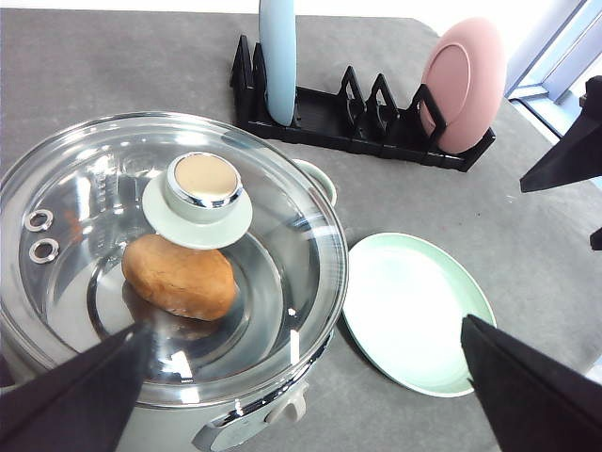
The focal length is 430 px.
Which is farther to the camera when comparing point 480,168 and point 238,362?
point 480,168

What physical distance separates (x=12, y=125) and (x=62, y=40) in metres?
0.186

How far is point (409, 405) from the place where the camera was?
44.1 cm

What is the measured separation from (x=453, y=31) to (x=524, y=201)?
0.317 meters

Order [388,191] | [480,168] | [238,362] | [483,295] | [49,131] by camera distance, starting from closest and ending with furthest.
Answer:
1. [238,362]
2. [49,131]
3. [483,295]
4. [388,191]
5. [480,168]

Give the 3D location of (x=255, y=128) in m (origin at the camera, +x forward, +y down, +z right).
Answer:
(0.604, -0.137, -0.082)

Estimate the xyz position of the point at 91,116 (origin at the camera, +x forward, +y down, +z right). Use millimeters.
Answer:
(530, -134, -273)

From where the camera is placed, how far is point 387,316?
497mm

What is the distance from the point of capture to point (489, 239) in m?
0.655

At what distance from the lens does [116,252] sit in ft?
1.252

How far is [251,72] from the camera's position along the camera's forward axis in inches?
22.99

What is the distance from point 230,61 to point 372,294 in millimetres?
454

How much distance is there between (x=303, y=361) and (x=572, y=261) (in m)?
0.593

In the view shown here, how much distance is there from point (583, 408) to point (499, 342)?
25 mm

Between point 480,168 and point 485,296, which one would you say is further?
point 480,168

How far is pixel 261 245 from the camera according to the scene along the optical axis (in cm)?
43.3

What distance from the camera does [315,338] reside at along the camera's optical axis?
0.294 meters

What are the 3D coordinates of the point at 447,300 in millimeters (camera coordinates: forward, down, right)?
(547, 97, 171)

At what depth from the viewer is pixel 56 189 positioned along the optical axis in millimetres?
311

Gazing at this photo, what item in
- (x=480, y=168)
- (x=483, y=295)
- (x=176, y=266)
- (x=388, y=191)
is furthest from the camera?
(x=480, y=168)

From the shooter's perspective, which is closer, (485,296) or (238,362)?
(238,362)

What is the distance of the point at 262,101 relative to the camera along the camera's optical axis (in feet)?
1.936

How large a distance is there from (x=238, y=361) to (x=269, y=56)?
1.112 feet
